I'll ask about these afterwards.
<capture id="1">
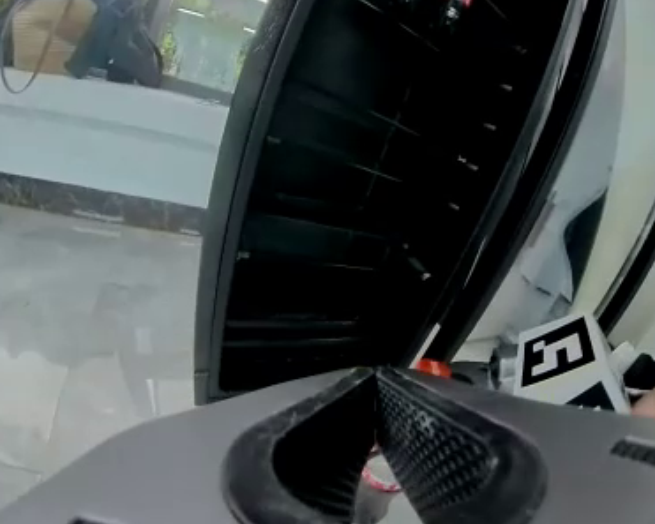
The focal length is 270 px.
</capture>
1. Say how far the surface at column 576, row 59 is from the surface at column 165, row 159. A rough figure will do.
From the surface at column 576, row 59 to the surface at column 165, row 159 it is 939 mm.
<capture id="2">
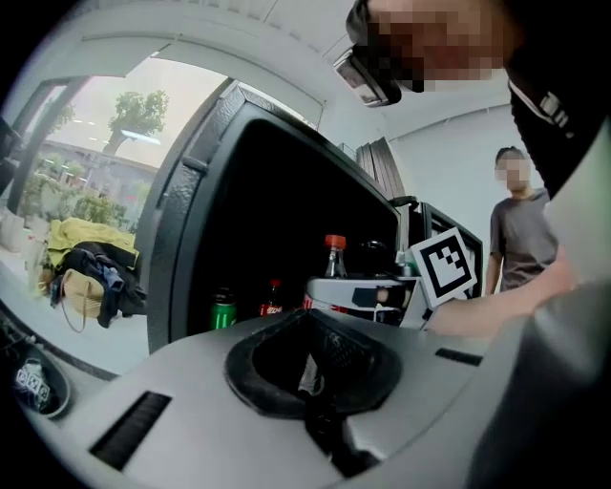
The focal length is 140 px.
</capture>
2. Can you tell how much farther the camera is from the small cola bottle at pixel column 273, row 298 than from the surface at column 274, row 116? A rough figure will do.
Behind the surface at column 274, row 116, at a greater camera distance, sits the small cola bottle at pixel column 273, row 298, by 219 mm.
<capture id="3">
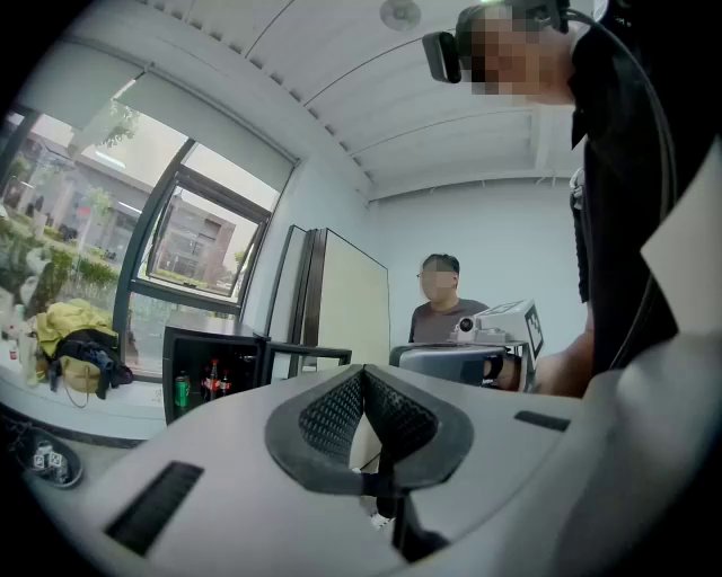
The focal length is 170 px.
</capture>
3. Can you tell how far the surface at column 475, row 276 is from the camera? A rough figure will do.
The surface at column 475, row 276 sits 1326 mm from the camera.
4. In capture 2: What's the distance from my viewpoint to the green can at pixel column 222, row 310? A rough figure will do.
From where the picture was taken, the green can at pixel column 222, row 310 is about 214 mm away.
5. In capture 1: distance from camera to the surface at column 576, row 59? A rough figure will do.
The surface at column 576, row 59 has a depth from the camera of 217 mm.
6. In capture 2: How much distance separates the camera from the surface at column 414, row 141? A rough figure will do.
The camera sees the surface at column 414, row 141 at a depth of 1373 mm.
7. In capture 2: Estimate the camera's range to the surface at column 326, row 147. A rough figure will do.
The image puts the surface at column 326, row 147 at a depth of 152 mm.
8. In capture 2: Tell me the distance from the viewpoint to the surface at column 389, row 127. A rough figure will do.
From the lens, the surface at column 389, row 127 is about 1493 mm away.
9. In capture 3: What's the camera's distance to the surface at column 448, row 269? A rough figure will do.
From the lens, the surface at column 448, row 269 is about 812 mm away.
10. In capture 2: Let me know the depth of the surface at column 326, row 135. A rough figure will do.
The surface at column 326, row 135 sits 1071 mm from the camera.
